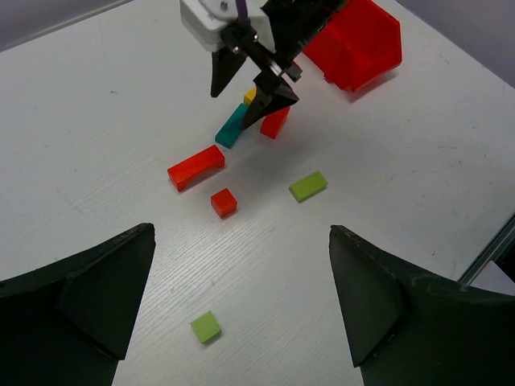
Input: Tell me whether the long red bar at (195, 168) is left or right of the end effector.
Output: Left.
Input: Please estimate the fingertips' distance from the teal bar at (231, 127). (Unit: inches)
Output: Around 13.3 in.
Input: Say which of the flat green block and the red cube at (224, 203) is closer to the gripper's fingertips.
Output: The red cube.
Input: Tell me how much farther the gripper must advance to line up with the long red bar at (195, 168). (Unit: inches)
Output: Around 8.3 in.
Input: Is the small green cube at (205, 326) leftward or rightward of the gripper?
Output: Left.
Input: How far forward until the jaws are level with the small green cube at (205, 326) (inches)?
Output: Around 1.0 in.
